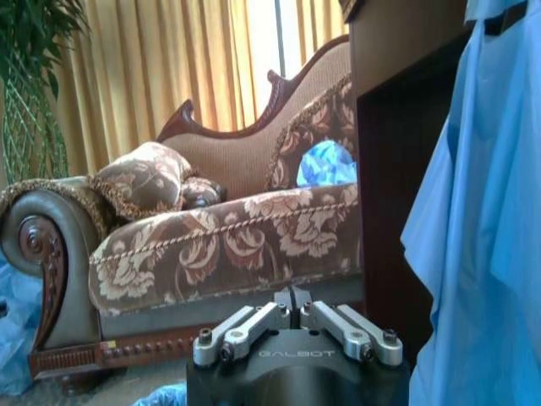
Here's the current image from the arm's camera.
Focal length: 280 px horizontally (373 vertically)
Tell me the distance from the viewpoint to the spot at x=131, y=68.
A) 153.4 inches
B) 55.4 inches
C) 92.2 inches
C) 92.2 inches
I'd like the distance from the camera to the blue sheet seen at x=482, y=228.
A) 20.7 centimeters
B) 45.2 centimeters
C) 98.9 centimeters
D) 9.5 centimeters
A) 20.7 centimeters
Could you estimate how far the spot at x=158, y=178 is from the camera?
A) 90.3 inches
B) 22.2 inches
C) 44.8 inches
C) 44.8 inches
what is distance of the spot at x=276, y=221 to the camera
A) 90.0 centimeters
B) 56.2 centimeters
A) 90.0 centimeters
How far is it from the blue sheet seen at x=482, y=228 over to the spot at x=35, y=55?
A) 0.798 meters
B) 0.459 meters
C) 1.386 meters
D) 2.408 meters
D) 2.408 meters
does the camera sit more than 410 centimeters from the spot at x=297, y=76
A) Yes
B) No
B) No
